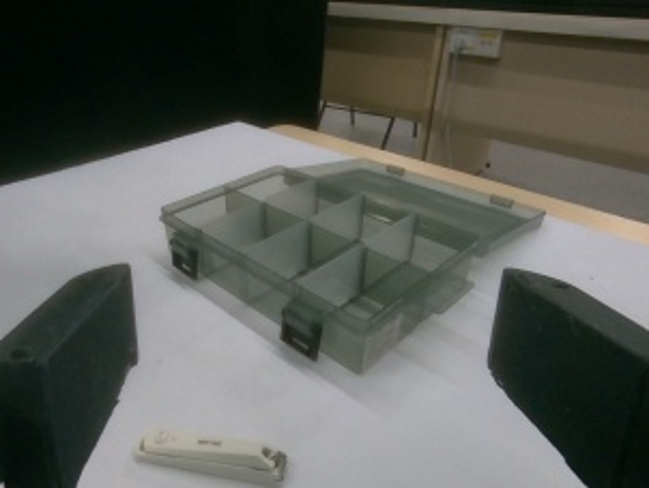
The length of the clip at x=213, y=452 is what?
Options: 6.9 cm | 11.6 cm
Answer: 6.9 cm
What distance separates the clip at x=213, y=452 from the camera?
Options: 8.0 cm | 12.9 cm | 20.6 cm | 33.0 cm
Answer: 20.6 cm
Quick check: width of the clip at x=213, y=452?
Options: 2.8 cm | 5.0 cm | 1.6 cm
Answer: 1.6 cm
